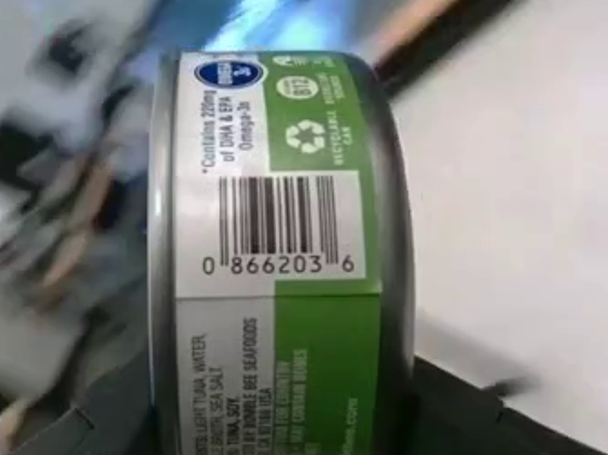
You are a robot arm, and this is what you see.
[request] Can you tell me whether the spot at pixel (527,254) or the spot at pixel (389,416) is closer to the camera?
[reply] the spot at pixel (389,416)
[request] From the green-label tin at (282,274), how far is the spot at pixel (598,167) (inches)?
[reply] 18.2 in
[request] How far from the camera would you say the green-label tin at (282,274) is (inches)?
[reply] 2.9 in
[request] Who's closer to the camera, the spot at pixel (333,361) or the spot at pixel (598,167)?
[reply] the spot at pixel (333,361)
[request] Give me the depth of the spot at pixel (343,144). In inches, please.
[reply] 3.3 in
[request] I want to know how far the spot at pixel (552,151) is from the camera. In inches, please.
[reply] 20.8 in
